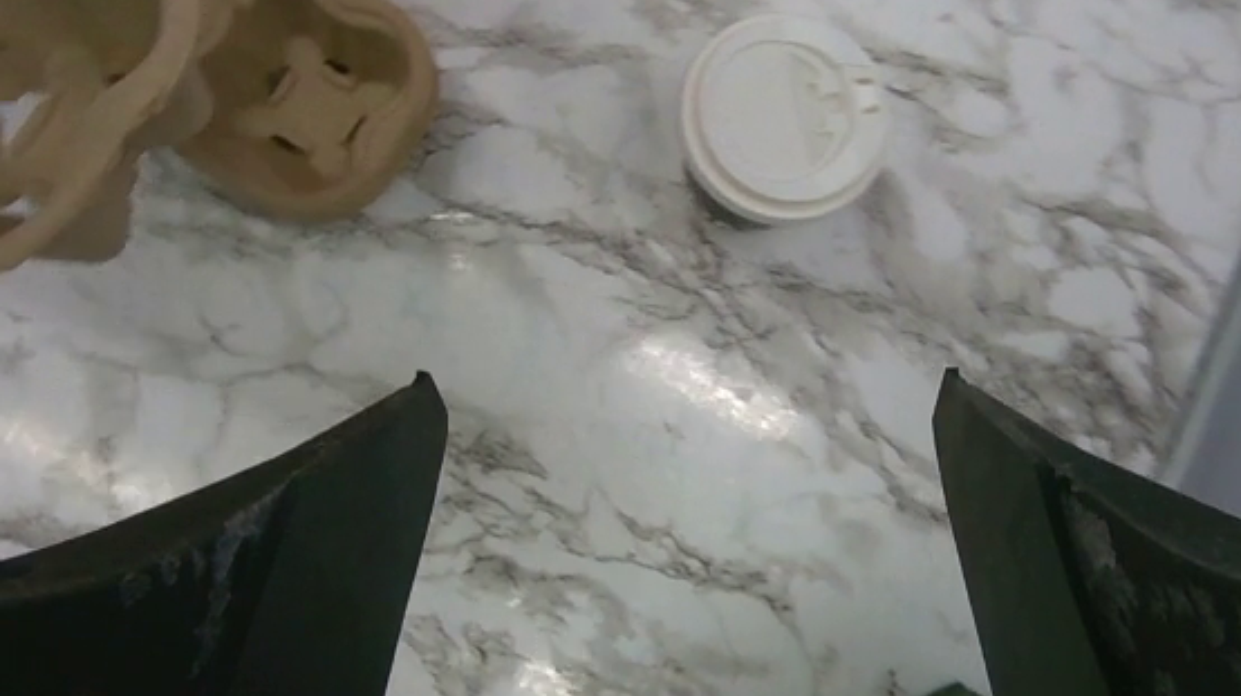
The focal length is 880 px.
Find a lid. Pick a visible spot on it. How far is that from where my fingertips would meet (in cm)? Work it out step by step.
Where the fingertips would meet: pixel (687, 400), depth ≈ 14.9 cm
Lid: pixel (785, 110), depth ≈ 35.9 cm
Ahead = object depth - fingertip depth = 35.9 - 14.9 = 21.0 cm
Right of the fingertips ≈ 3.1 cm
Down from the fingertips ≈ -9.0 cm
Total distance = √(ahead² + right² + down²) = √(21.0² + 3.1² + (-9.0)²) = 23.1 cm
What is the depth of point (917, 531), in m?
0.47
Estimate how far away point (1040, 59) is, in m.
0.51
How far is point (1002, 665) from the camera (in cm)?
11.6
